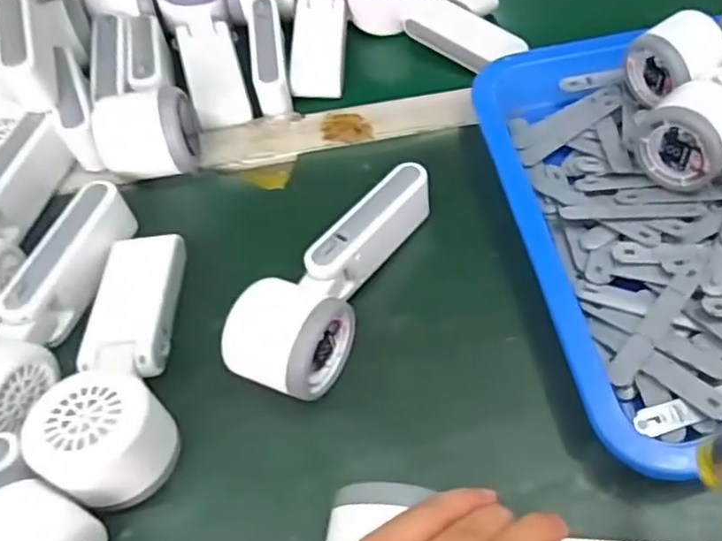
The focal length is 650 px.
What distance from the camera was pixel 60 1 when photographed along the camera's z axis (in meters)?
0.55

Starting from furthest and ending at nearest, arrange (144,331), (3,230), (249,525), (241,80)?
1. (241,80)
2. (3,230)
3. (144,331)
4. (249,525)

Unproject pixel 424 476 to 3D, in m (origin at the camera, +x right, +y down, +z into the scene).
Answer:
(0.037, 0.114, 0.362)

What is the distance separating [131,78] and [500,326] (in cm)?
32.2

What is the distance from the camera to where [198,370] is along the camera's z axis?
1.343 feet

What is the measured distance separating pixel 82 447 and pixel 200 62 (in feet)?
1.05

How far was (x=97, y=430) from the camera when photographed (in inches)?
13.62

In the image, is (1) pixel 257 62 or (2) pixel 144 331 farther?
(1) pixel 257 62

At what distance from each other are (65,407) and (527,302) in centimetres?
25.9

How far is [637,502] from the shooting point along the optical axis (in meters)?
0.33

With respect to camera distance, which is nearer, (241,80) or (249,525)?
(249,525)

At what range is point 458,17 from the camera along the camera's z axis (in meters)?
0.55

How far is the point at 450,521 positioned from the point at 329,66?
380 millimetres

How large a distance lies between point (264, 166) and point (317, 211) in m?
0.05

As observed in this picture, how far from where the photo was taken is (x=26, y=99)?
485 millimetres

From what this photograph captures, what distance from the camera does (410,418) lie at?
0.38 m

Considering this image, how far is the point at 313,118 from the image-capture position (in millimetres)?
514

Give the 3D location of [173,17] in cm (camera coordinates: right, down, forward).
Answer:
(-14.8, -20.9, 56.7)

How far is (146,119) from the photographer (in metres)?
0.50

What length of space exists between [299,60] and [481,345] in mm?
286

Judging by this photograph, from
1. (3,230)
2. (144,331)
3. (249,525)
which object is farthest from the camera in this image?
(3,230)

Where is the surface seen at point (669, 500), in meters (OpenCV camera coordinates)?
(0.163, 0.123, 0.322)

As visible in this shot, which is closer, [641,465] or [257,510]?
[641,465]
